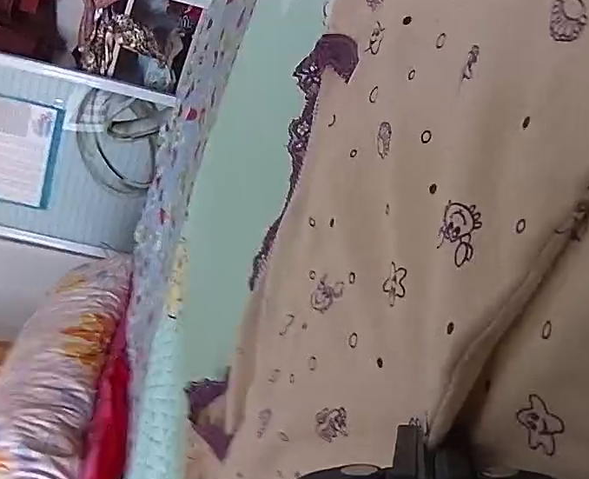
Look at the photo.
Q1. please estimate depth for point (564, 103)
Use centimetres.
A1. 12 centimeters.

Q2. How much distance separates the camera from point (334, 164)? Use centimetres.
A2. 25 centimeters.

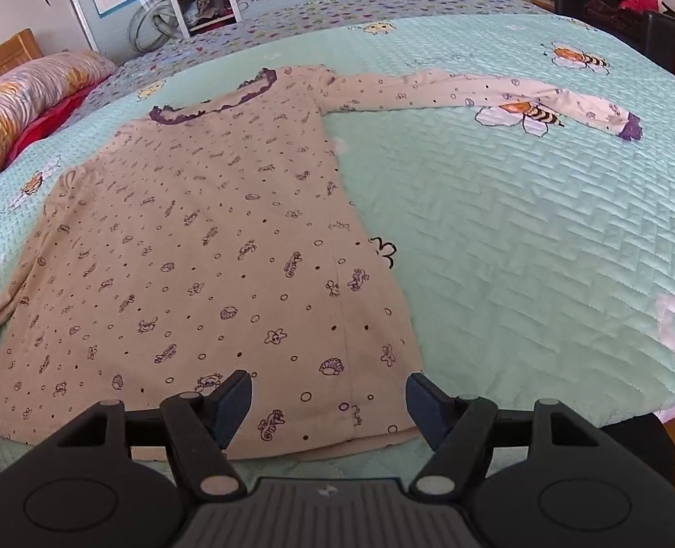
Q3. please estimate depth for point (617, 391)
Use centimetres.
A3. 15 centimeters.

Q4. How much distance separates the camera from point (526, 83)? Use centimetres.
A4. 35 centimeters.

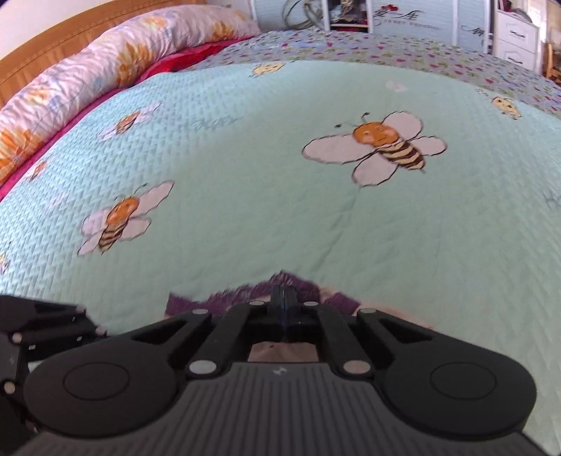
Q5. please estimate depth for point (166, 226)
Use centimetres.
A5. 25 centimeters.

Q6. How much distance separates the camera from point (266, 58)? Use centimetres.
A6. 72 centimeters.

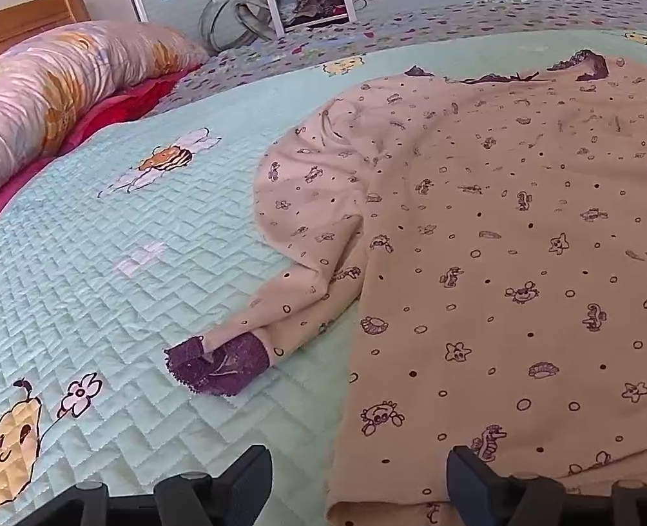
Q7. please estimate depth for point (548, 84)
Use centimetres.
A7. 47 centimeters.

Q8. How much distance separates the camera from point (134, 267)? Use centimetres.
A8. 38 centimeters.

